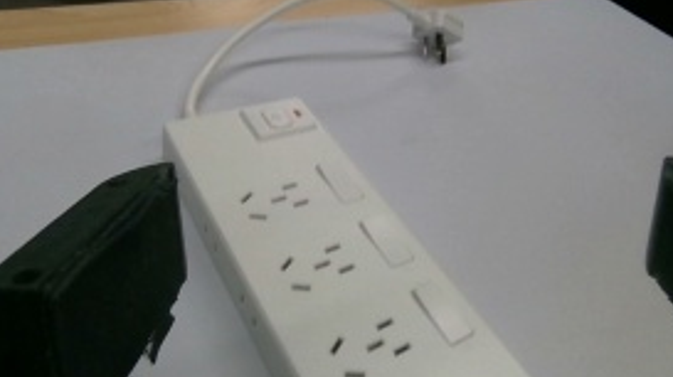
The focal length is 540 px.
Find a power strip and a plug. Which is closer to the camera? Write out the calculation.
Power strip: at (398, 375), depth ≈ 20.8 cm
Plug: at (437, 30), depth ≈ 44.1 cm
Compare the depths: 20.8 < 44.1
Closer: power strip
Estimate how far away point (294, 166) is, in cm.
28.6
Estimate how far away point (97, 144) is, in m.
0.30
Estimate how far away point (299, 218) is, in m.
0.26
